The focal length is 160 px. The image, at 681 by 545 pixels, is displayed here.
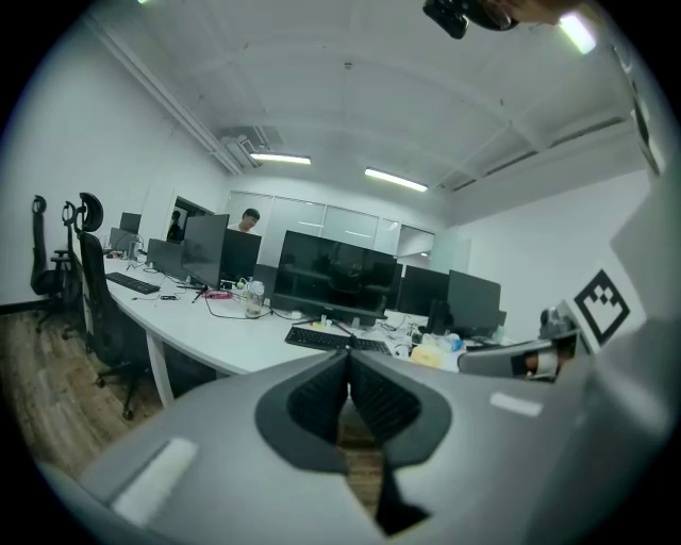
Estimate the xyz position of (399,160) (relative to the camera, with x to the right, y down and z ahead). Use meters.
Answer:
(1.183, -2.380, 2.903)

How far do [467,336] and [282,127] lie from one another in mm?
4174

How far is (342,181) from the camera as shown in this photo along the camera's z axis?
331.9 centimetres

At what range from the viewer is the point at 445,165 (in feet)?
8.673

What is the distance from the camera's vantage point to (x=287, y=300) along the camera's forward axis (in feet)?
3.018

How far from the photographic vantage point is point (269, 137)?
8.675 ft

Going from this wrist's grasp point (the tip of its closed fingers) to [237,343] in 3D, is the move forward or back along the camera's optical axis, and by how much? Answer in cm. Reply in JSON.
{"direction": "forward", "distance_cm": 36.8}

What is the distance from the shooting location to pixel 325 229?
3.363 meters

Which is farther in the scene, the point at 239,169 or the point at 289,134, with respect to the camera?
the point at 239,169

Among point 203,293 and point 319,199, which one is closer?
point 203,293

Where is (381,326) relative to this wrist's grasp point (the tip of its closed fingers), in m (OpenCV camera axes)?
(0.253, 0.325, 0.954)

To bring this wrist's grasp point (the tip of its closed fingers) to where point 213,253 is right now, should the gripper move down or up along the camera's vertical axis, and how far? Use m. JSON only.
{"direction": "up", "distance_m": 0.144}

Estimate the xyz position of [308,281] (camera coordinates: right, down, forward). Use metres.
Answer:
(-0.188, 0.051, 0.828)

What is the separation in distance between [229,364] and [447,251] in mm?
3791

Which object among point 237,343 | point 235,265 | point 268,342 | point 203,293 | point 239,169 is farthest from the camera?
point 239,169

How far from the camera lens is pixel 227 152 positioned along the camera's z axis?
246.3 centimetres

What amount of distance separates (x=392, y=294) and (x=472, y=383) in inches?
47.51

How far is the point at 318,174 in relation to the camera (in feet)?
10.767

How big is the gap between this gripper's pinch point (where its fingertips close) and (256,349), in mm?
526

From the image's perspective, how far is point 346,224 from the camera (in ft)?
11.111

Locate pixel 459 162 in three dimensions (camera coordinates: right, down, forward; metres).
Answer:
(2.209, -2.106, 2.320)

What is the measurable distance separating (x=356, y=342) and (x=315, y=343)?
0.624ft

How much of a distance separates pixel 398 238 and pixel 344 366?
3654 millimetres

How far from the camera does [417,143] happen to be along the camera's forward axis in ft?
7.366

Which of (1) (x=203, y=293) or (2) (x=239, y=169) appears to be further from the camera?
(2) (x=239, y=169)

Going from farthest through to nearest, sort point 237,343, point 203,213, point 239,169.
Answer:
point 239,169 → point 203,213 → point 237,343

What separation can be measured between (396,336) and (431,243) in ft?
11.083
